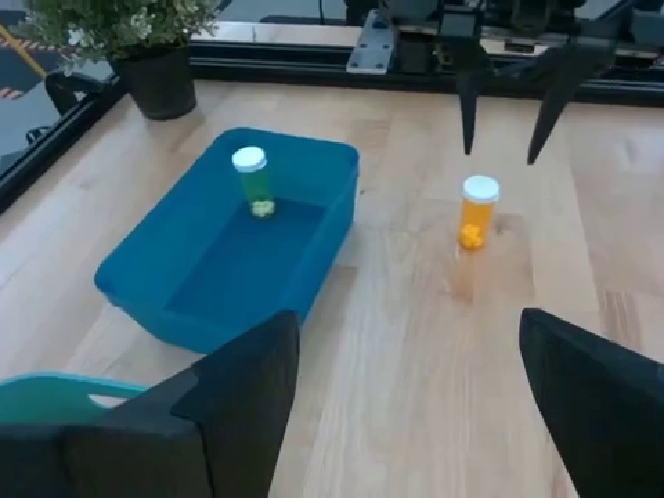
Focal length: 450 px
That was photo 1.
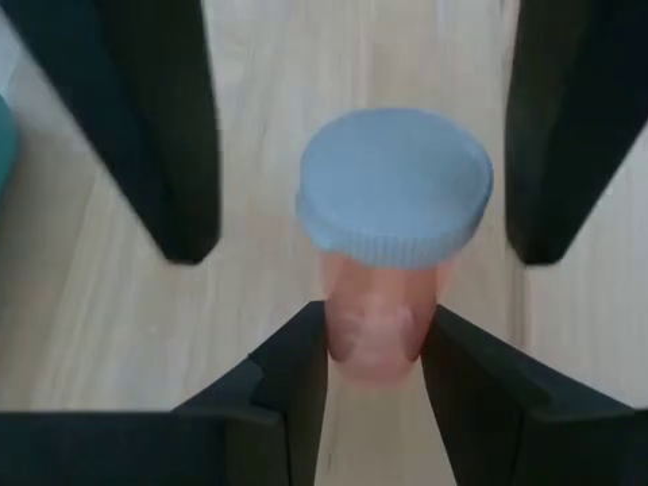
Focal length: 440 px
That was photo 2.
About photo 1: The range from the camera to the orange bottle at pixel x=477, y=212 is 33.4 cm.
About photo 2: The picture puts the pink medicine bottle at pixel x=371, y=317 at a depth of 7.8 cm.
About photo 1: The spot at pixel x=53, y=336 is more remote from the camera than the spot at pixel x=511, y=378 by 6.1 cm.
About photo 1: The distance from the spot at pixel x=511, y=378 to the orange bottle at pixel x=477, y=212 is 12.4 cm.
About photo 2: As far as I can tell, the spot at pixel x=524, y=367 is 6.9 cm from the camera.
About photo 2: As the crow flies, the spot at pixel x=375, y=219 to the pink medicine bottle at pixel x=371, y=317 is 2.7 cm.
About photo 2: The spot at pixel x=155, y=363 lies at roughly 13.2 cm from the camera.
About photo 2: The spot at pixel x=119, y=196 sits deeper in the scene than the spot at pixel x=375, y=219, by 9.6 cm.
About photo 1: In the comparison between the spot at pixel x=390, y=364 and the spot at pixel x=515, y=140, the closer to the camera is the spot at pixel x=390, y=364.
